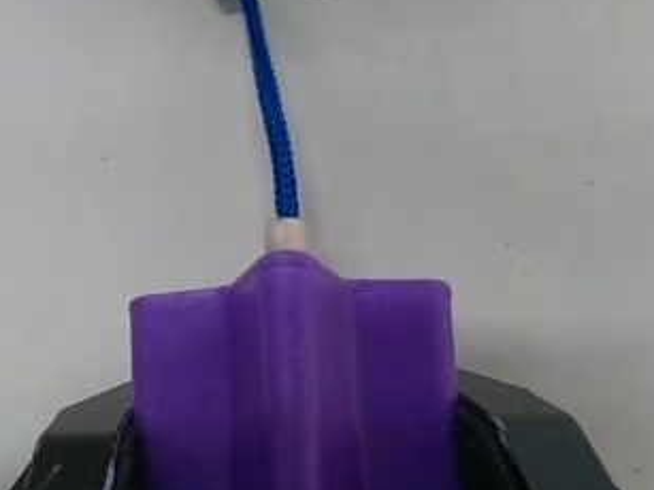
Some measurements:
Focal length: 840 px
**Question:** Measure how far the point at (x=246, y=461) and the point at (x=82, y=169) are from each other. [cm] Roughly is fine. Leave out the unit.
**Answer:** 5

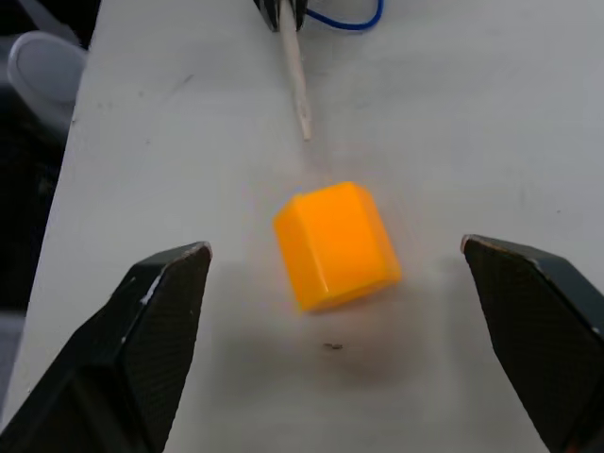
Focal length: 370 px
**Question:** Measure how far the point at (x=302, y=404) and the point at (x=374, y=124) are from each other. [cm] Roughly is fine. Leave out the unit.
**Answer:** 10

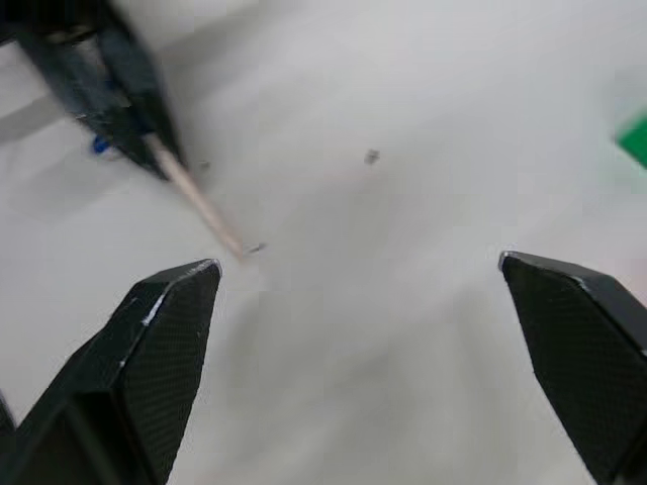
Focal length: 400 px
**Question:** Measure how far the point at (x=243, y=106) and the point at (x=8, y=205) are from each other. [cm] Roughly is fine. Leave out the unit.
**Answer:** 10

